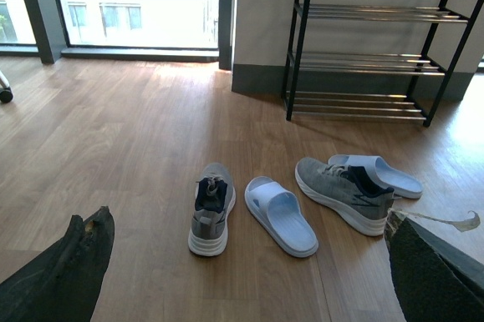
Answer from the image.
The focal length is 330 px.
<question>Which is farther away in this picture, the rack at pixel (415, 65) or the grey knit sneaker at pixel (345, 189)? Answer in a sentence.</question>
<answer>Of the rack at pixel (415, 65) and the grey knit sneaker at pixel (345, 189), the camera is farther from the rack.</answer>
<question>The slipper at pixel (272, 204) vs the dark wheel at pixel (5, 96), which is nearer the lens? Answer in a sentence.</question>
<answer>In the depth comparison of the slipper at pixel (272, 204) and the dark wheel at pixel (5, 96), the closer one is the slipper.</answer>
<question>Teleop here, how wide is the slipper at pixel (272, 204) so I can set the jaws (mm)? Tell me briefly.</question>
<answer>The slipper at pixel (272, 204) is approximately 96 mm in width.</answer>
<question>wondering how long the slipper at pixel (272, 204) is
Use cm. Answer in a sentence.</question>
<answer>The overall length of the slipper at pixel (272, 204) works out to 22.3 cm.</answer>
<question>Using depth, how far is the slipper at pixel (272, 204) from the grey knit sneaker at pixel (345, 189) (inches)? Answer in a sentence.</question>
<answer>distance from the slipper at pixel (272, 204) to the grey knit sneaker at pixel (345, 189) is roughly 6.9 in</answer>
